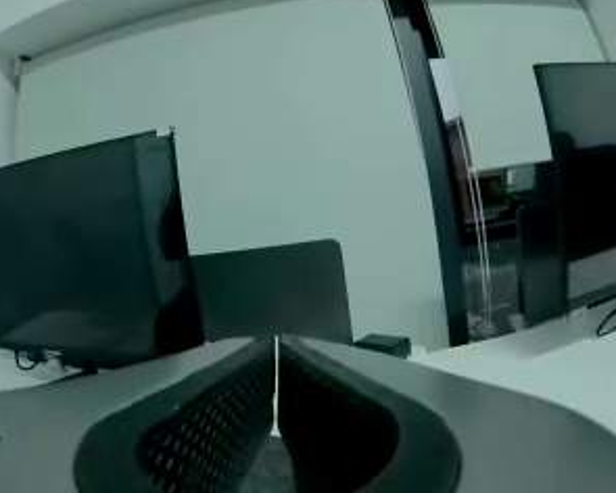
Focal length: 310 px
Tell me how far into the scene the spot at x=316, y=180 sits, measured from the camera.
29.9in
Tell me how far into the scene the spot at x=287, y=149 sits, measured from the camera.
29.7in
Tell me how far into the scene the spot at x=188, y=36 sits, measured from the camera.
28.9in
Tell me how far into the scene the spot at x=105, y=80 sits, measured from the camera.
29.3in
